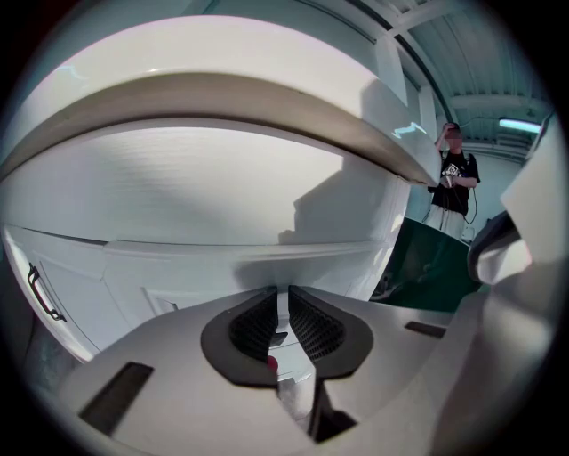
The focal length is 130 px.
Measure the surface at (201, 214) to the surface at (337, 262), straight line.
Going straight from the surface at (201, 214) to the surface at (337, 262) covers 141 mm.
I'd like the distance from the camera to the surface at (337, 262).
The range from the camera to the surface at (337, 262) is 143 mm.
What's the distance from my viewpoint to the surface at (201, 214)?
The photo places the surface at (201, 214) at a depth of 87 mm.
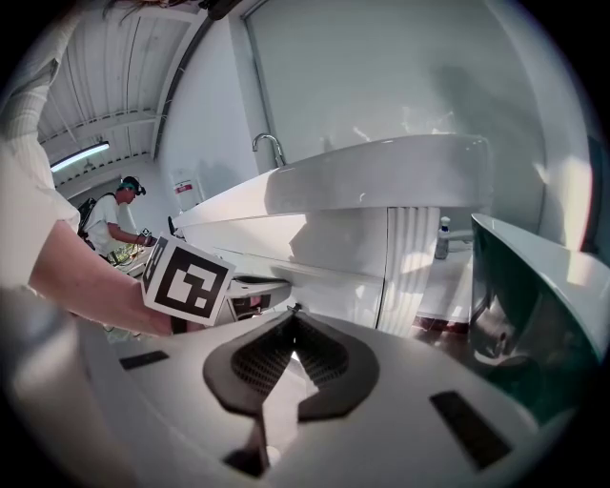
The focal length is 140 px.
Measure the surface at (343, 275) to the surface at (317, 215), straight line.
Going straight from the surface at (343, 275) to the surface at (317, 215) covers 91 mm.
I'd like the distance from the camera to the surface at (317, 215).
The range from the camera to the surface at (317, 215) is 178 mm.
What's the distance from my viewpoint to the surface at (207, 237)?
The photo places the surface at (207, 237) at a depth of 444 mm.
